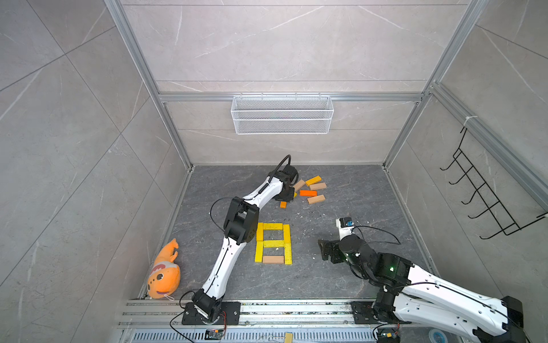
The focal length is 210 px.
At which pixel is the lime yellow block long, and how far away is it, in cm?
(275, 243), 91.3 cm
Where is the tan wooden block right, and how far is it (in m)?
(266, 259), 0.869 m
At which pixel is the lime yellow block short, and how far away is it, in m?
(286, 227), 0.960 m
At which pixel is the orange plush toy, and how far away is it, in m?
(163, 279), 0.740 m
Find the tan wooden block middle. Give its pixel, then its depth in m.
(318, 185), 1.127 m
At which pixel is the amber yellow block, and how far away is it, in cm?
(316, 179), 115.8 cm
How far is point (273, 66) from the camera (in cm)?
84.6
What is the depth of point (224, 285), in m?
0.674
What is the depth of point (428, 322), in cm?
56.2
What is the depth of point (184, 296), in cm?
76.4
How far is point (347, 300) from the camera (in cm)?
79.4
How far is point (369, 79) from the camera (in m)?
0.893
